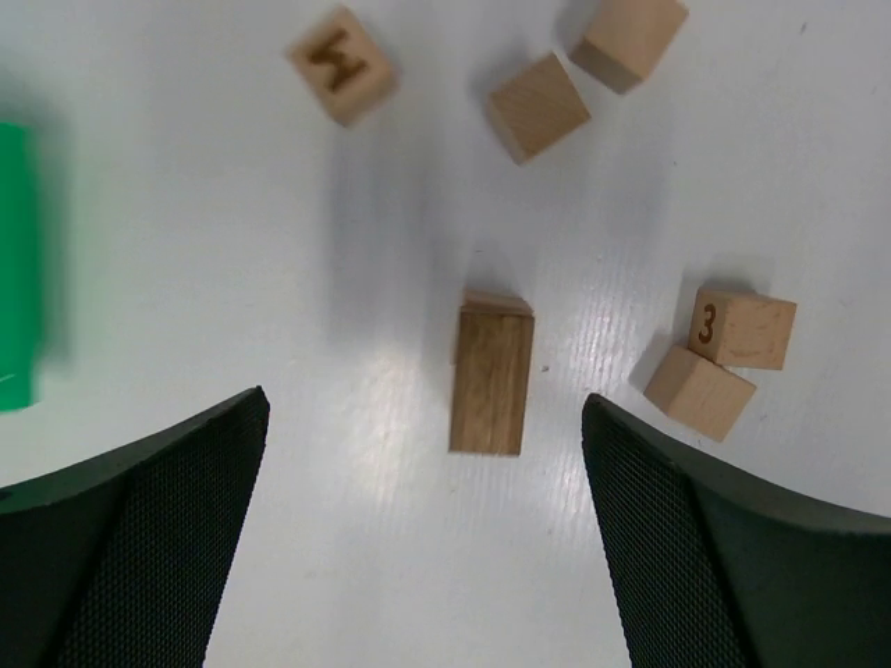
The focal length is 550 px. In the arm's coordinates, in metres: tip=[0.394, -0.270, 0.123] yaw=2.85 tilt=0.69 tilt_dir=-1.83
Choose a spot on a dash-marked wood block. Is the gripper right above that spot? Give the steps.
Dash-marked wood block: at (493, 354)
Where the gripper would land: (439, 328)
Error right in the image ≈ 0.024 m
Error up in the image ≈ -0.002 m
Image right, in the arm's axes = (cos(yaw), sin(yaw)) = (cos(2.85), sin(2.85)) = (-0.958, 0.287)
Image up, in the arm's axes = (-sin(yaw), cos(yaw)) = (-0.287, -0.958)
Move = error right * image right + error up * image up = 0.024 * (-0.958, 0.287) + (-0.002) * (-0.287, -0.958) = (-0.022, 0.009) m
Goal = tip + move = (0.394, -0.270) + (-0.022, 0.009) = (0.372, -0.261) m
Distance to move = sqrt((-0.022)^2 + 0.009^2) = 0.024 m
Lined up (within 0.02 m)? 0.024 >= 0.02, so no
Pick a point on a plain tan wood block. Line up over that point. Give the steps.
Plain tan wood block: at (698, 393)
Where the gripper would land: (439, 328)
Error right in the image ≈ 0.114 m
Error up in the image ≈ -0.022 m
Image right, in the arm's axes = (cos(yaw), sin(yaw)) = (cos(2.85), sin(2.85)) = (-0.958, 0.287)
Image up, in the arm's axes = (-sin(yaw), cos(yaw)) = (-0.287, -0.958)
Move = error right * image right + error up * image up = 0.114 * (-0.958, 0.287) + (-0.022) * (-0.287, -0.958) = (-0.103, 0.054) m
Goal = tip + move = (0.394, -0.270) + (-0.103, 0.054) = (0.291, -0.216) m
Distance to move = sqrt((-0.103)^2 + 0.054^2) = 0.116 m
Lined up to begin with (within 0.02 m)? 0.116 >= 0.02, so no
